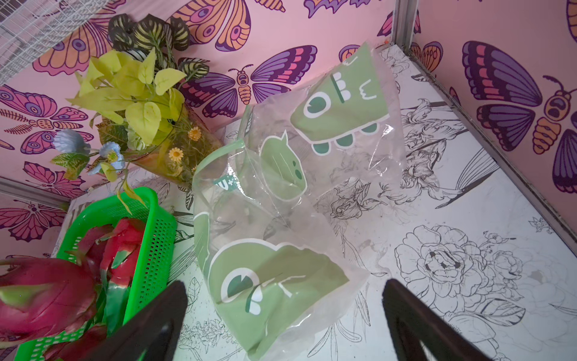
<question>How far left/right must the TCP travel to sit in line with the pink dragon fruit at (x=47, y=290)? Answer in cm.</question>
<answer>Left by 37.2 centimetres</answer>
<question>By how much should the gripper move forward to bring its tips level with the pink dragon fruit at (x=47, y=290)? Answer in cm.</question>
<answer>14.4 centimetres</answer>
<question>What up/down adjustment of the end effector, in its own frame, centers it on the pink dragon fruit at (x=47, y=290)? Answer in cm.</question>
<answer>Down by 20.1 centimetres</answer>
